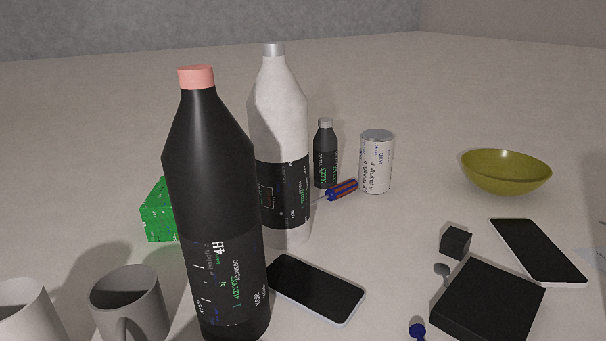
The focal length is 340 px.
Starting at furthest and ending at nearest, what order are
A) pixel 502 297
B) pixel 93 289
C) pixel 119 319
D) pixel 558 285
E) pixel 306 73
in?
pixel 306 73
pixel 558 285
pixel 502 297
pixel 93 289
pixel 119 319

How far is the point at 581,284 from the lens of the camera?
46.4cm

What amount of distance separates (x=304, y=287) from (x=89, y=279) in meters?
0.321

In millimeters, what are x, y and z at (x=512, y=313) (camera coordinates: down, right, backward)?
(168, 246, -405)

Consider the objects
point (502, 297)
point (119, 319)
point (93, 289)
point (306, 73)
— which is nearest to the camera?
point (119, 319)

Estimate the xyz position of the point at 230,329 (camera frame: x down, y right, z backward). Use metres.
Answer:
(0.177, -0.081, -0.384)

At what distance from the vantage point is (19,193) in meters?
0.754

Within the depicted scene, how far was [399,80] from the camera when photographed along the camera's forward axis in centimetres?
166.1

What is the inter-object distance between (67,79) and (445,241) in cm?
216.7

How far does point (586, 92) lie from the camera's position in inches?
53.65

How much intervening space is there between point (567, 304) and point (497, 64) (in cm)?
185.5

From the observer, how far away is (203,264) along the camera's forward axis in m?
0.344

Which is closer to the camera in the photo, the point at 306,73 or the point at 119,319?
the point at 119,319

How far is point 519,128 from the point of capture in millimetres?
1019

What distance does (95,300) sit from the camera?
15.38 inches

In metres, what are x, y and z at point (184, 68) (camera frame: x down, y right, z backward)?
(-0.087, -0.101, -0.295)

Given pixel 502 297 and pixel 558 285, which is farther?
pixel 558 285

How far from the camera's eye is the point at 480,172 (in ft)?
2.472

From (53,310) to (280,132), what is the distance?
1.048ft

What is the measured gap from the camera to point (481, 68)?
6.092 ft

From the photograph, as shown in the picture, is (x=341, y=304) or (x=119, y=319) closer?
(x=119, y=319)

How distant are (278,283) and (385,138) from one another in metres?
0.335

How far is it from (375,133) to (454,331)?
1.243 feet
